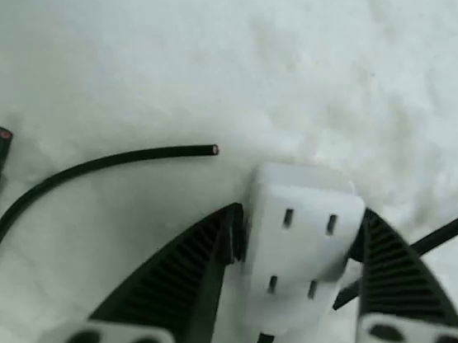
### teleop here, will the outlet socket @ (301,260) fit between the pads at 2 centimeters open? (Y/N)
N.

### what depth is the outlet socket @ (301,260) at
I'd estimate 11.7 centimeters.

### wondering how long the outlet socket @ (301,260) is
I make the outlet socket @ (301,260) about 5.8 centimeters.

